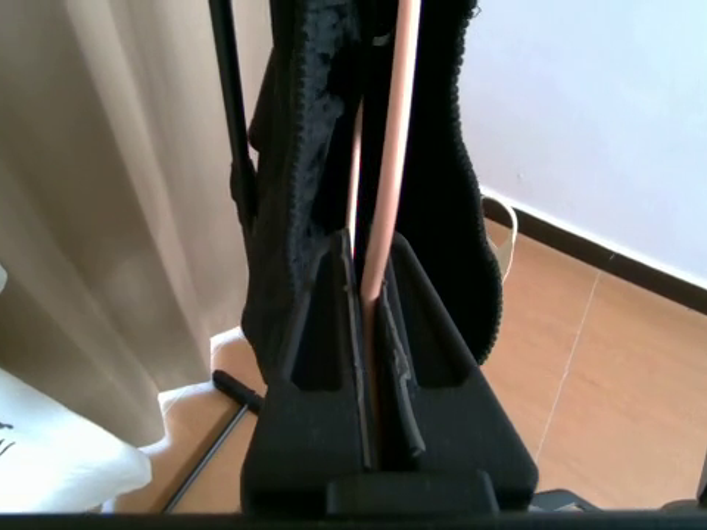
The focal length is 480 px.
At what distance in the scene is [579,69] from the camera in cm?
126.0

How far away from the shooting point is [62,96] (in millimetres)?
494

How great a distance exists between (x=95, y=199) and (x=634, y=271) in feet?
5.196

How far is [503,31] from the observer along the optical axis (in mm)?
1281

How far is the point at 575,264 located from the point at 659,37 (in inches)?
29.24

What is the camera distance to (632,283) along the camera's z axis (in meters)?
1.629

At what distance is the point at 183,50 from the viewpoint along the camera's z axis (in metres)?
0.614

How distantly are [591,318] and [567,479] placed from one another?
52.0cm

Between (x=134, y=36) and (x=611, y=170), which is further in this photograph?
(x=611, y=170)

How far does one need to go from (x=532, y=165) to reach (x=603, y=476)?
88.7cm

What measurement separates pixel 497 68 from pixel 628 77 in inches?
12.63

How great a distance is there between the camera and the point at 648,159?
52.84 inches

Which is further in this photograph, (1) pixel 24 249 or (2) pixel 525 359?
(2) pixel 525 359

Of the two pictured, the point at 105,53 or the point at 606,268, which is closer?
the point at 105,53

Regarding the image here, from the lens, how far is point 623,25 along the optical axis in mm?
1149

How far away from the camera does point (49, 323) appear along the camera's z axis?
0.607 m

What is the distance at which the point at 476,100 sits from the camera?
1.452 m

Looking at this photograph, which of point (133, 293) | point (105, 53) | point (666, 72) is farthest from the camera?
point (666, 72)

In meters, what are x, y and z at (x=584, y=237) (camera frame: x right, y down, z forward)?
(0.742, -0.088, 1.607)

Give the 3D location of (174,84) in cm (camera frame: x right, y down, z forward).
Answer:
(-24.4, -24.5, 63.6)

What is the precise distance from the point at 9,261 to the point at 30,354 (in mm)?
168

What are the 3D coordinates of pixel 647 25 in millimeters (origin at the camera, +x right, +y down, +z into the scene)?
(663, -543, 1129)

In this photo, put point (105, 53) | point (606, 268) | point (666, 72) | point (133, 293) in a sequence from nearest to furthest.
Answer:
point (105, 53) < point (133, 293) < point (666, 72) < point (606, 268)
